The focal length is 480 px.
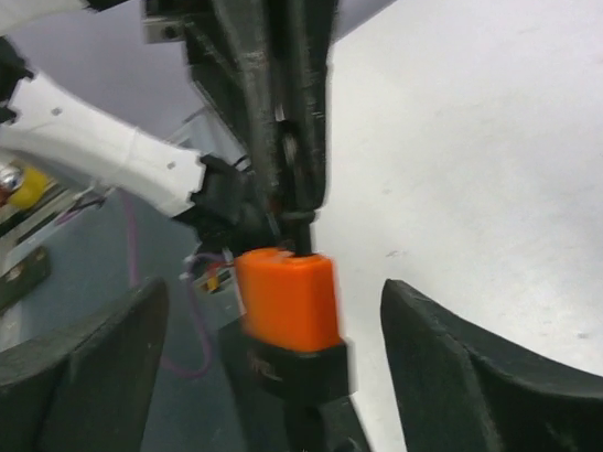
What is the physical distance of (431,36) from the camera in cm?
66.2

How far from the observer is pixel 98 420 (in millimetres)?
89

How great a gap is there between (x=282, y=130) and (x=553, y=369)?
93 mm

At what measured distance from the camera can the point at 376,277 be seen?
54.9 cm

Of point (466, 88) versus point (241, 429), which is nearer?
point (241, 429)

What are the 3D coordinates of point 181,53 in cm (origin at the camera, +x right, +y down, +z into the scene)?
(-18.4, -26.3, 72.3)

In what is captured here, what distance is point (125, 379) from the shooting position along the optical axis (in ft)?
0.34

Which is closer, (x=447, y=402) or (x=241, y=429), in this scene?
(x=447, y=402)

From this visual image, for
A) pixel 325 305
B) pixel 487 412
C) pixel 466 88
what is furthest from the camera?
pixel 466 88

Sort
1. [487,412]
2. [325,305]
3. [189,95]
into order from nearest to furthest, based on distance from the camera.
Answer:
[487,412], [325,305], [189,95]

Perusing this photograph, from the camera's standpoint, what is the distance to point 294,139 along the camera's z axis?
5.58 inches

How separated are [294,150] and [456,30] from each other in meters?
0.60

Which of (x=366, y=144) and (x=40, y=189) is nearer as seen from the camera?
(x=366, y=144)

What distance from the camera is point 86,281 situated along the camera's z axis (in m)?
0.77

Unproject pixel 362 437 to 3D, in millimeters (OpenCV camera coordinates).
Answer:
(60, 212, 482)

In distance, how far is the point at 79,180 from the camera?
0.82 metres

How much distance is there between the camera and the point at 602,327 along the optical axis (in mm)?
431

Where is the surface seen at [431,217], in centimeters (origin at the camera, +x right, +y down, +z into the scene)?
(14.7, -0.9, 54.9)

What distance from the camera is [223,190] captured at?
53.6 centimetres

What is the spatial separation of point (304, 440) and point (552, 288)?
0.40 meters

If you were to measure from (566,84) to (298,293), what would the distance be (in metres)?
0.54

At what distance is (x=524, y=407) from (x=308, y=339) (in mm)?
75

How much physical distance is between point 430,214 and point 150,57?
1.556 ft
